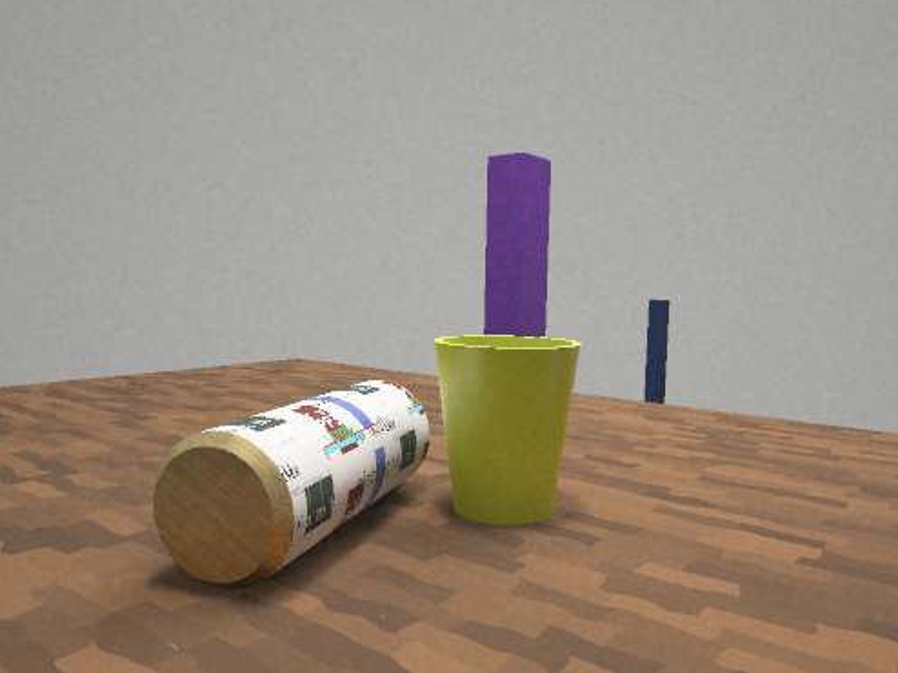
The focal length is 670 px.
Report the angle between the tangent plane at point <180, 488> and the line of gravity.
0°
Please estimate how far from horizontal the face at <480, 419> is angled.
83°
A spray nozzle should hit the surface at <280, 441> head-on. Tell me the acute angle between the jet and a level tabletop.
56°
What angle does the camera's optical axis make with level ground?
5°
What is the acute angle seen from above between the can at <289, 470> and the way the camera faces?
19°
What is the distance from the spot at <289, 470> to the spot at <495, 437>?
9 cm
